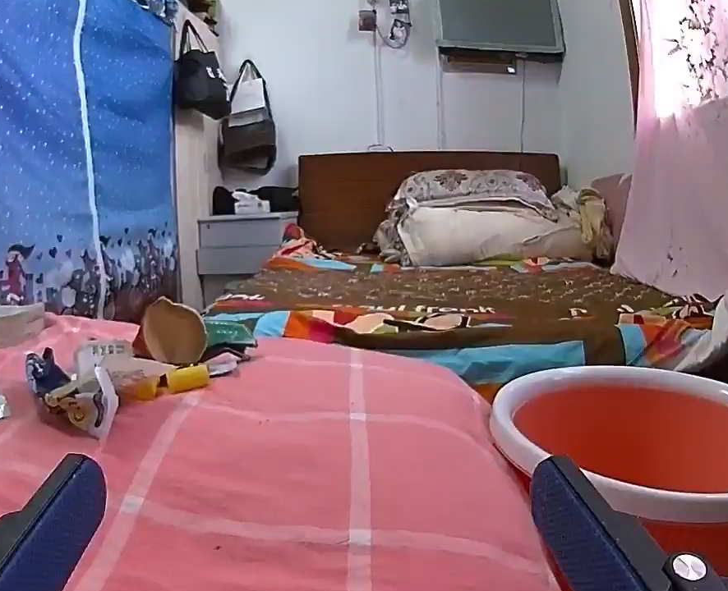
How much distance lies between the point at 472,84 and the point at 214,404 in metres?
2.728

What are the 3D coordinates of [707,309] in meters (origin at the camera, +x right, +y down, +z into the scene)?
(0.781, 0.025, 0.950)

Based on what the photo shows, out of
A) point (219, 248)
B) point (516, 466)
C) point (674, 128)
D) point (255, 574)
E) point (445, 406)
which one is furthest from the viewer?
point (219, 248)

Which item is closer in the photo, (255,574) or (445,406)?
(255,574)

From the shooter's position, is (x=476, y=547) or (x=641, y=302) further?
(x=641, y=302)

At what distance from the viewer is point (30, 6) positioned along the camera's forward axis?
36.97 inches

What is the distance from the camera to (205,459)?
0.798 feet

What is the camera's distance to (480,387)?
0.729 m

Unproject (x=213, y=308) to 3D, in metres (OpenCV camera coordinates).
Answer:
(-0.354, 0.029, 1.154)

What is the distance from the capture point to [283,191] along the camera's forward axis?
103.27 inches

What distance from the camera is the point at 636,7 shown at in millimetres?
1579

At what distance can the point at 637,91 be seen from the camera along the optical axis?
1.697 meters

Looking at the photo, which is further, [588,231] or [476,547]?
[588,231]

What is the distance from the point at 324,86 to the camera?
266.7cm

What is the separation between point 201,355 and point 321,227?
2287 millimetres

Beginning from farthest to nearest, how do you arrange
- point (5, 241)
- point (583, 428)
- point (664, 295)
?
1. point (664, 295)
2. point (5, 241)
3. point (583, 428)

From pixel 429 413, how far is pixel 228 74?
2820 millimetres

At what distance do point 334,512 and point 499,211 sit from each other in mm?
2058

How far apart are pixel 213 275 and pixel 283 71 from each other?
4.134 feet

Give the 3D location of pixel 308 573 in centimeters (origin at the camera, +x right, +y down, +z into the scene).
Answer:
(-2.0, 11.2, 18.2)

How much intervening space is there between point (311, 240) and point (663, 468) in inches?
83.44

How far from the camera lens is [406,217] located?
2.169 metres

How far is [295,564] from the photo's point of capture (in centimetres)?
18.6
